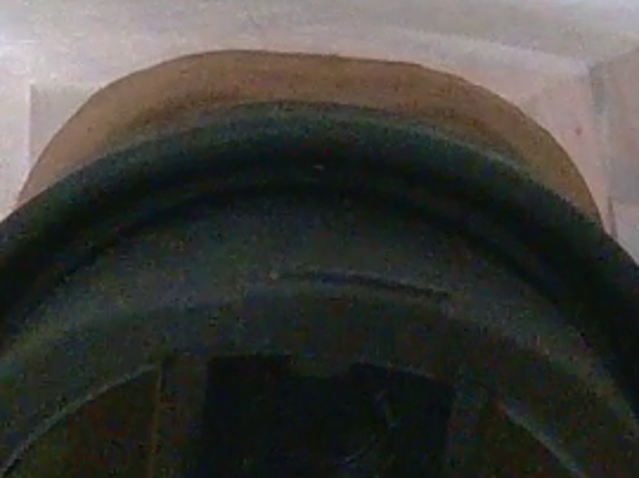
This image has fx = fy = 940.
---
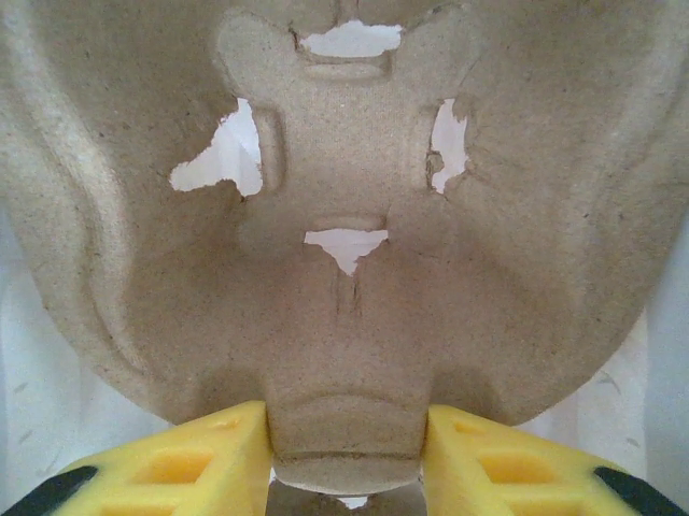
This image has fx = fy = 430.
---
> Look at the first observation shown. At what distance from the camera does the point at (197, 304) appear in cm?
7.3
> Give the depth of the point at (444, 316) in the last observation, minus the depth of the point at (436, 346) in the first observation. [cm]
2.4
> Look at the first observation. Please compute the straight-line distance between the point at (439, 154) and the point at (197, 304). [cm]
2.9
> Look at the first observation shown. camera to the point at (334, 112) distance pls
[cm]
8.8
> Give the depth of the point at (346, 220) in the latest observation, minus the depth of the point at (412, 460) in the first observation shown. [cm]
3.5
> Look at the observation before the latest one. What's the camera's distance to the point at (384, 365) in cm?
7.3
